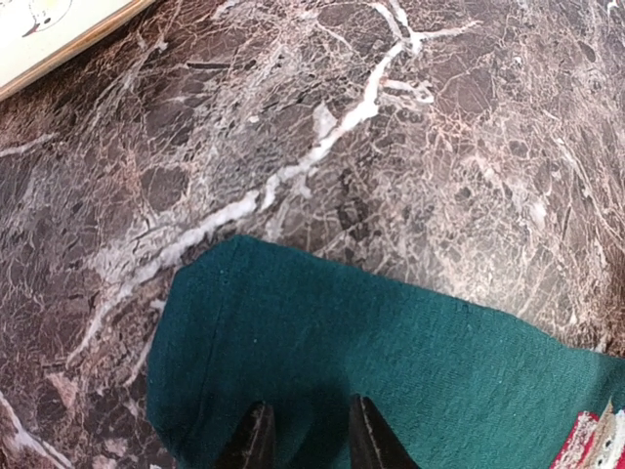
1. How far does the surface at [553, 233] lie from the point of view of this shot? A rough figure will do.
Roughly 0.12 metres
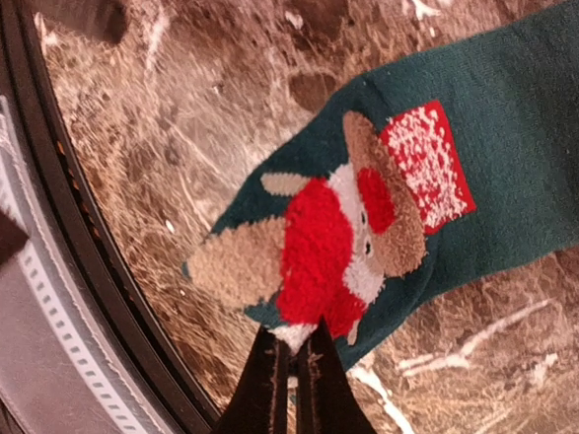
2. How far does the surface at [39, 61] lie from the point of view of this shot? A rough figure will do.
Roughly 0.16 metres
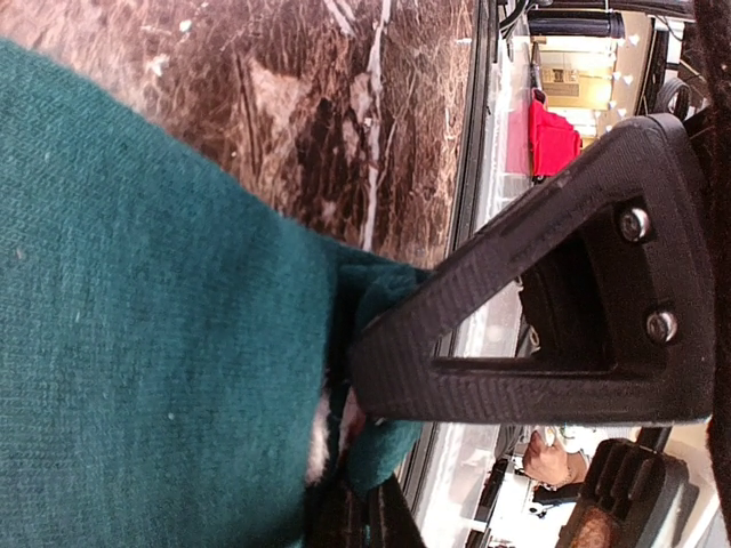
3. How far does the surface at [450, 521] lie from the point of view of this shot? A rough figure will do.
Roughly 0.31 metres
